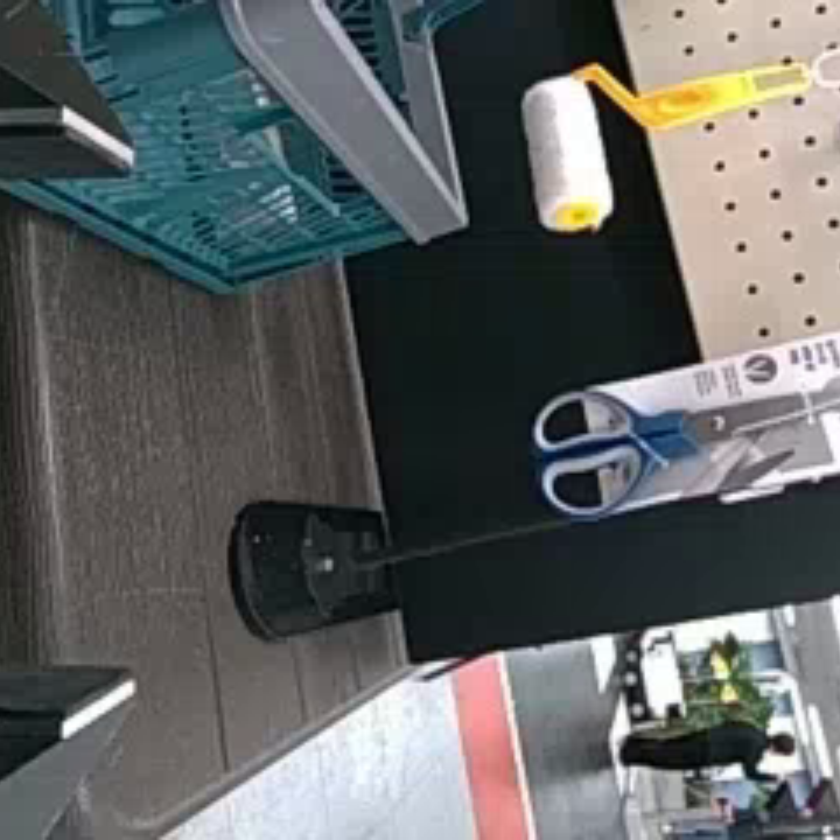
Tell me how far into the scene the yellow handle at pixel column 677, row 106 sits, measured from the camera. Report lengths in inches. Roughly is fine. 17 inches
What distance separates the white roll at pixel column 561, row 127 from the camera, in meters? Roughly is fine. 0.42 meters
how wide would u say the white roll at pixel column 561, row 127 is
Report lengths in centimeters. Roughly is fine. 4 centimeters
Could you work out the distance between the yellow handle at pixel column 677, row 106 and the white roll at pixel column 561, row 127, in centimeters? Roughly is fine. 6 centimeters
